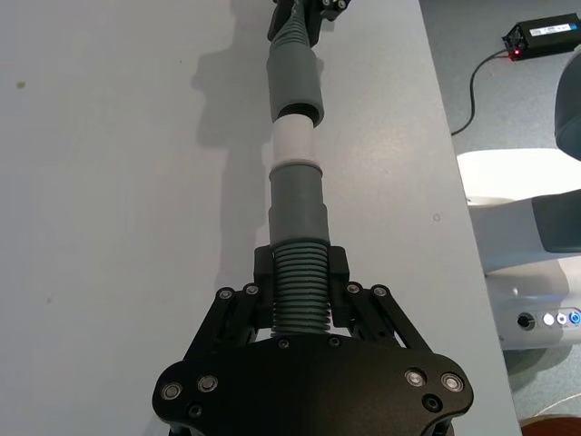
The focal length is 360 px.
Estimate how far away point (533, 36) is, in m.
1.152
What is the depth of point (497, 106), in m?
1.128
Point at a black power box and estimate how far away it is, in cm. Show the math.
Position in the image: (536, 38)
Edges: (540, 19), (545, 54)
Size in pixels = √((545 − 540)² + (54 − 19)²) = 35 px
True size ≈ 11.4 cm
Depth = focal length × true size / size in pixels = 360 × 11.4 / 35 = 117.3 cm
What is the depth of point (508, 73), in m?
1.169
